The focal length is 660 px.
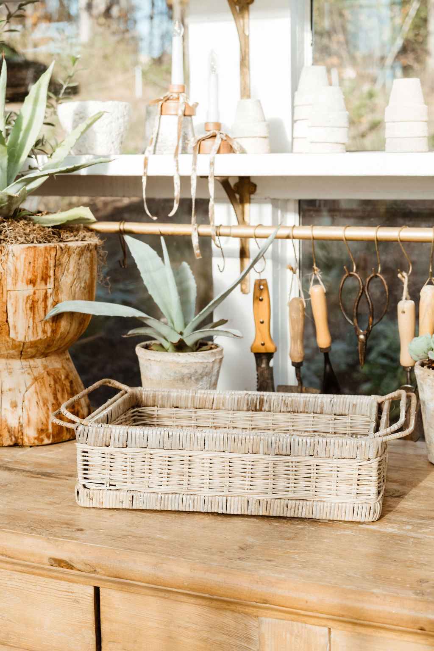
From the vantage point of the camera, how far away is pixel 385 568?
0.71 metres

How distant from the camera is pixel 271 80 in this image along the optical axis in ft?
4.26

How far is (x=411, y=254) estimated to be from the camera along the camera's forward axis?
1.34 m

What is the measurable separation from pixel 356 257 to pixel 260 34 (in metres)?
0.48

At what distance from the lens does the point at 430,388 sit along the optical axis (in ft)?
3.15

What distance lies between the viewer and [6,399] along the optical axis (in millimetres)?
1094

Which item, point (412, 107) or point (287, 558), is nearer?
point (287, 558)

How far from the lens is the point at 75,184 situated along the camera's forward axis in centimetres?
151

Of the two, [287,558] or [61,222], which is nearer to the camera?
[287,558]

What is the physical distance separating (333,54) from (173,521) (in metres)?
0.97

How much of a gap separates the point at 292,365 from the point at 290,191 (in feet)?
1.18

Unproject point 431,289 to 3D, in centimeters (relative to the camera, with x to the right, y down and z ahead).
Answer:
(34, -6, 107)

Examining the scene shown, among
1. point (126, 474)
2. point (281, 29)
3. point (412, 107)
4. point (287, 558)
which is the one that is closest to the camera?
point (287, 558)

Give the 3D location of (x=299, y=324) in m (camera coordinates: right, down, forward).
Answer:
(0.15, 0.00, 1.19)

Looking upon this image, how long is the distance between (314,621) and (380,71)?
104 cm

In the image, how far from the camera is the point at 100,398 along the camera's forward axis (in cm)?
167

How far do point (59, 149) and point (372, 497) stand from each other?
30.2 inches

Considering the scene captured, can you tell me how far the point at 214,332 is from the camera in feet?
3.67

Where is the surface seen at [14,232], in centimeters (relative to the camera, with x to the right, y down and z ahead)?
(-32, -15, 106)

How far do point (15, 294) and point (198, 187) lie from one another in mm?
520

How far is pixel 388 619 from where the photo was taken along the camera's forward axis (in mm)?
653

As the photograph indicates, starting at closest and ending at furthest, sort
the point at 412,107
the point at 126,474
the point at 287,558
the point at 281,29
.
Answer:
1. the point at 287,558
2. the point at 126,474
3. the point at 412,107
4. the point at 281,29
